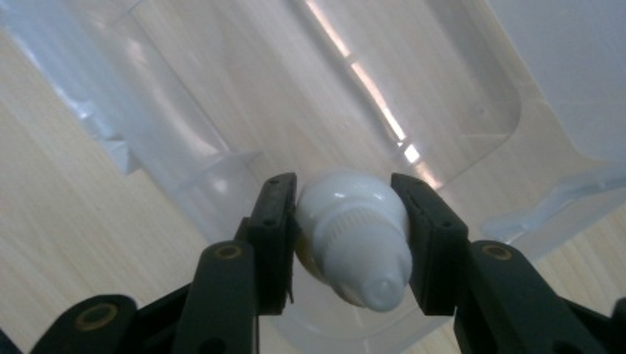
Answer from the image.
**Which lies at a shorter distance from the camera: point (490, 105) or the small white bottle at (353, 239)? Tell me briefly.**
The small white bottle at (353, 239), it seems.

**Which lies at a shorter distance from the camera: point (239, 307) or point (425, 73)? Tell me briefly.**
Point (239, 307), it seems.

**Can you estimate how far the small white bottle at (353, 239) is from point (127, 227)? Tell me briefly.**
Somewhere around 206 millimetres.

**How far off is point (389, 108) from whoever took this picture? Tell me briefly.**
About 214 millimetres from the camera.

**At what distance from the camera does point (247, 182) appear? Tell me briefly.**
Around 219 millimetres.

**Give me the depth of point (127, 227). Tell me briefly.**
222 millimetres or so.

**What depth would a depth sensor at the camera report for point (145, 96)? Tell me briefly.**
Somewhere near 211 millimetres.

